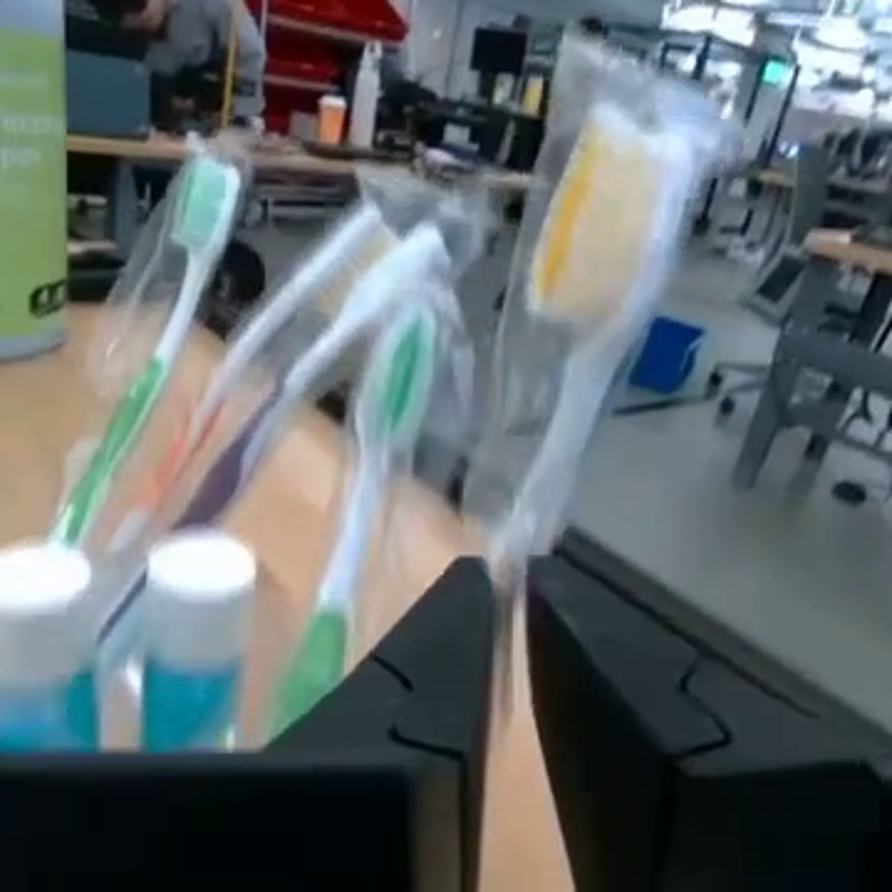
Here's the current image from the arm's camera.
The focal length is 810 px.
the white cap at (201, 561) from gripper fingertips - 8.2 centimeters
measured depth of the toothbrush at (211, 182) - 24.4 centimeters
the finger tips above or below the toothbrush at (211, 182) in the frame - Below
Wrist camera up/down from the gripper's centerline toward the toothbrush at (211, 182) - Up
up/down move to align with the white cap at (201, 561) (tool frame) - Down: 2.5 centimeters
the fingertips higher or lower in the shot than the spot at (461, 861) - Higher
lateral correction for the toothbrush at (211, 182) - Left
